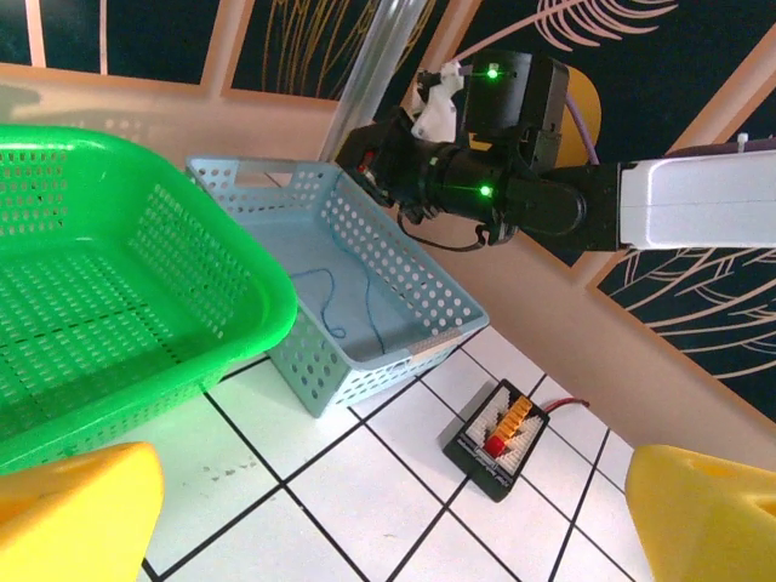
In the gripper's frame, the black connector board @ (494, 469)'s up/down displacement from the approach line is 0.263 meters down.
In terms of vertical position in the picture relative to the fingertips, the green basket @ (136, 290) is further up.
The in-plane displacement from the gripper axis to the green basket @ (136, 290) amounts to 0.222 meters left and 0.111 meters down.
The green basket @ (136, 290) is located 0.394 meters from the end effector's fingertips.
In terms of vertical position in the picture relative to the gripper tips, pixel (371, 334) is further up.
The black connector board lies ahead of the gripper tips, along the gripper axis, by 0.248 meters.
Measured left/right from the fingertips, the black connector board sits 0.095 meters right.
